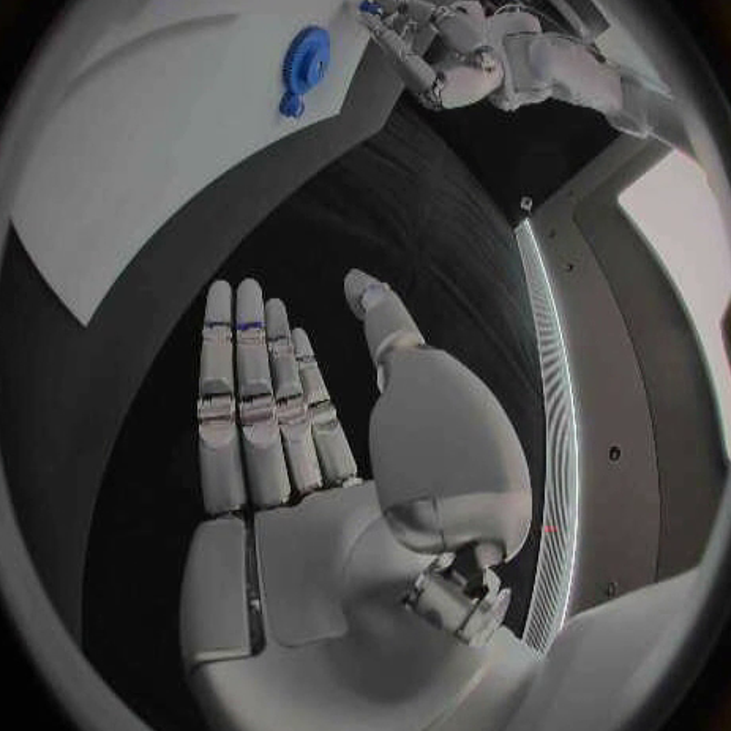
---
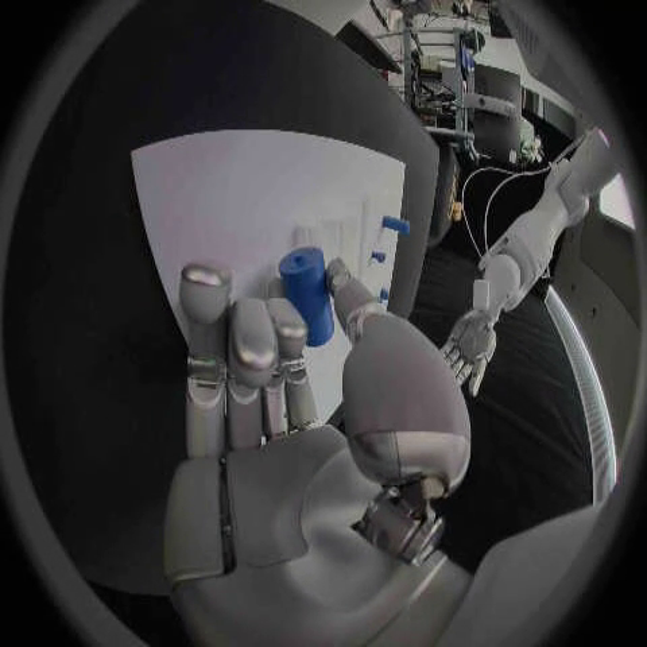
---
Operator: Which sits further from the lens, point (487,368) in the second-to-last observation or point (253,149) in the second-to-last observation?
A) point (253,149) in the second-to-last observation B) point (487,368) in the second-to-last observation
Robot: B) point (487,368) in the second-to-last observation
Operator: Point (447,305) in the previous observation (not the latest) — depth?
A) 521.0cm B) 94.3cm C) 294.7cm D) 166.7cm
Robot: B) 94.3cm
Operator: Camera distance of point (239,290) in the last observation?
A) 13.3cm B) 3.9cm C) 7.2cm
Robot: A) 13.3cm
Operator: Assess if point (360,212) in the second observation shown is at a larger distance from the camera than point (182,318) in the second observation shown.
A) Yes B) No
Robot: A) Yes
